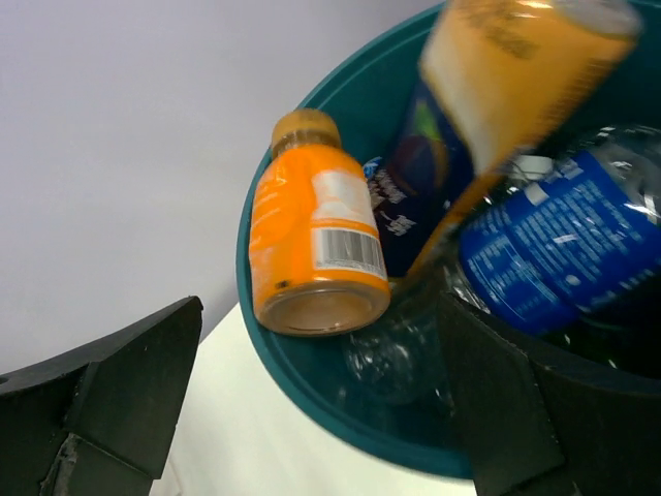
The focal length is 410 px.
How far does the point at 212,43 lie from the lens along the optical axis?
422 mm

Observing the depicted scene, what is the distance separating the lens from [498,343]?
0.09 meters

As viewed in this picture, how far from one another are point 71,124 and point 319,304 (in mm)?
355

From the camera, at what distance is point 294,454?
0.46 m

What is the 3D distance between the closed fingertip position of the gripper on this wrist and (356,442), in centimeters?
5.7

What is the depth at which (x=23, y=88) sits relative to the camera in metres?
0.35

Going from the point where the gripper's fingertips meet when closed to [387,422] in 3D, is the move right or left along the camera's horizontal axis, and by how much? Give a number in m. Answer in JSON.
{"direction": "right", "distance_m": 0.029}

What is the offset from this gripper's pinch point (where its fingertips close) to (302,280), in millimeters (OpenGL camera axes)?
(-7, 7, -15)

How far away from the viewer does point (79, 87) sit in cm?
37.6

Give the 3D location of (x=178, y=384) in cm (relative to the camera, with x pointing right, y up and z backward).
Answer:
(-4.8, -4.2, -12.6)

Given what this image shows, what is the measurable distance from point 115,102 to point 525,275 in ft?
1.33

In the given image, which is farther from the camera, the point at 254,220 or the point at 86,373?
the point at 254,220

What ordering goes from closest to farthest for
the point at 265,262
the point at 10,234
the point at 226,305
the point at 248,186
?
the point at 265,262 < the point at 10,234 < the point at 248,186 < the point at 226,305

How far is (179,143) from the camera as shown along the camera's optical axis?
457 mm

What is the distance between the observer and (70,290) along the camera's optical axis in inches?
18.69

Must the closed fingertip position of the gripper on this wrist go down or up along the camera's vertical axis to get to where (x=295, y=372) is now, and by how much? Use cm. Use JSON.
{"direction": "down", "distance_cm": 3.5}

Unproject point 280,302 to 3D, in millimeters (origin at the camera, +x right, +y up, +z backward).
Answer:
(-22, -21, -170)

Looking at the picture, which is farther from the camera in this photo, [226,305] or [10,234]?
[226,305]

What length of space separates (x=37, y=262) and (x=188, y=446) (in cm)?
29.5

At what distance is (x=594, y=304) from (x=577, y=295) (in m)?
0.01

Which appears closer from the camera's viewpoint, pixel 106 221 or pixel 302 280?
pixel 302 280

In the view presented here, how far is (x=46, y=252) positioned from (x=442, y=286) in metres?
0.43

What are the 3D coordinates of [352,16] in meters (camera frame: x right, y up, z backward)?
(0.025, 0.287, -0.495)

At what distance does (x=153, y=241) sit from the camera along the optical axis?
503 millimetres

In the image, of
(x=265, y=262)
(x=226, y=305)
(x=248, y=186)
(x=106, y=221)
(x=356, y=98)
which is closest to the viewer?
(x=265, y=262)

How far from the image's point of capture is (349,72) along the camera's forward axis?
253mm

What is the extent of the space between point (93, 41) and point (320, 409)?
1.261 ft
